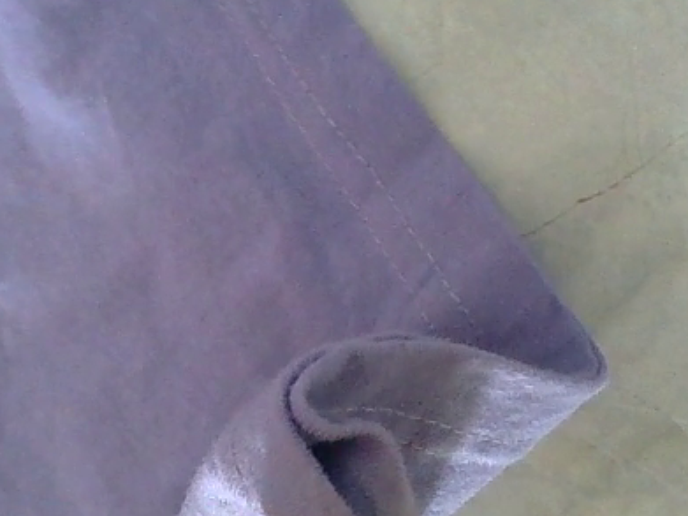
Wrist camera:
Q1. Find the distance between the spot at [73, 360] and the camera.
A. 25.1 cm
B. 16.9 cm
C. 37.2 cm
D. 11.3 cm
A1. B

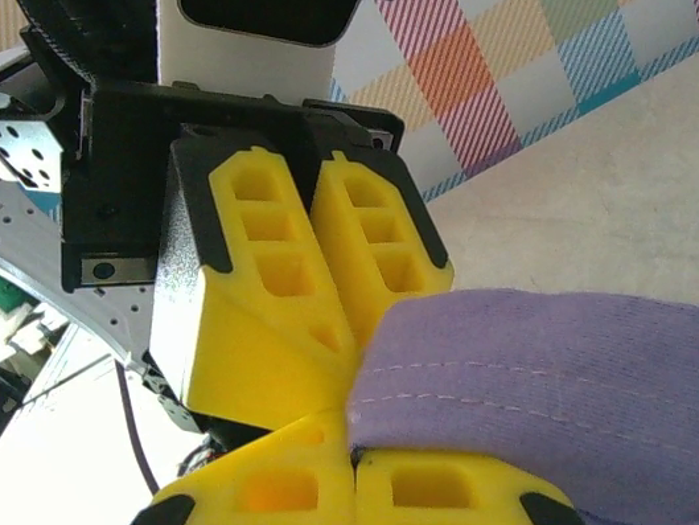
Q2. Find the distance between the spot at [255, 80] and the camera.
A. 14.3 cm
B. 9.4 cm
A2. A

